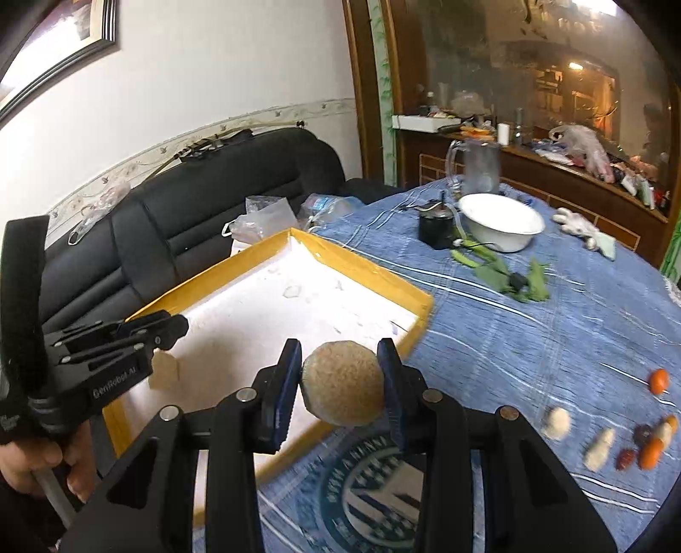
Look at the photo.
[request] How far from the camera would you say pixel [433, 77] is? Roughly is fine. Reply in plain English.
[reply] The estimated depth of pixel [433, 77] from the camera is 35 inches.
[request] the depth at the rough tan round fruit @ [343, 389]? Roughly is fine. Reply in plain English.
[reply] Looking through the camera, the rough tan round fruit @ [343, 389] is about 4 inches away.
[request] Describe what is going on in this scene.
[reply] A gripper in the foreground holds a rough, tan, round object over a table covered with blue denim-like cloth. Next to it is a shallow tray with yellow edges, and a hand on the left holds a second gripper device. A sofa and a cluttered ledge in front of a large reflective pane are in the background.
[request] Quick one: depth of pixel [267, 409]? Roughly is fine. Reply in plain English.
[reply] The distance between the lens and pixel [267, 409] is 3 inches.
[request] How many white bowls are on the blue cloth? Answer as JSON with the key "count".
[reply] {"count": 1}
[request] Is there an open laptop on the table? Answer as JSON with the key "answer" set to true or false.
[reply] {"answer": false}
